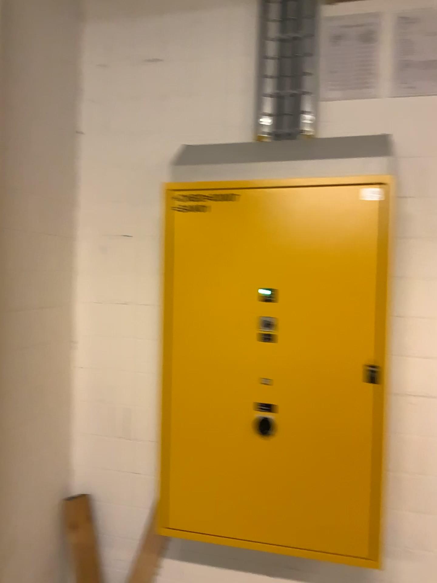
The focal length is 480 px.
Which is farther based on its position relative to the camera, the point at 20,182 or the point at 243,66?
the point at 243,66

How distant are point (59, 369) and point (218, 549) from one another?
39.8 inches

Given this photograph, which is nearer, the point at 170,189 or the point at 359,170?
the point at 359,170

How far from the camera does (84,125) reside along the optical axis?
2145 millimetres

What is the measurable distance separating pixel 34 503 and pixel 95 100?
1.71 m

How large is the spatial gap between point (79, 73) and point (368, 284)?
1.50m

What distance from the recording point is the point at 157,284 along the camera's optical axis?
214 cm

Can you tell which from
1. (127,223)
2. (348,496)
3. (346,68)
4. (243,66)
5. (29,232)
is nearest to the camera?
(348,496)

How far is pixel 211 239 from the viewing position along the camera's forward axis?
1.74m

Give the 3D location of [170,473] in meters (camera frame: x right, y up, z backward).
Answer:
(-0.18, -0.70, -1.81)

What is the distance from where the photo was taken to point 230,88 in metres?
2.04

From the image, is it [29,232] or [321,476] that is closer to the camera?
[321,476]

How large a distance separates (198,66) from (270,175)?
0.72 metres

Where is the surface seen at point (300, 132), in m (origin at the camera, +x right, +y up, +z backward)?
(0.33, 0.61, -1.94)

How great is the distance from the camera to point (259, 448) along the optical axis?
170 centimetres

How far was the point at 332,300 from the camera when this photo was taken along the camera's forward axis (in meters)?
1.62

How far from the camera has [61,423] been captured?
2012mm

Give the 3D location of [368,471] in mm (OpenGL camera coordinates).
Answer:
(500, -616, -1602)

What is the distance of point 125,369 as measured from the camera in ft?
7.17

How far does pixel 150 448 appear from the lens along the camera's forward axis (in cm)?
216

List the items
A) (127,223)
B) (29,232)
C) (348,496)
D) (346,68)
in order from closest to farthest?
1. (348,496)
2. (29,232)
3. (346,68)
4. (127,223)

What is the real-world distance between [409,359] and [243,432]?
704mm

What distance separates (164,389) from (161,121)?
1178 mm
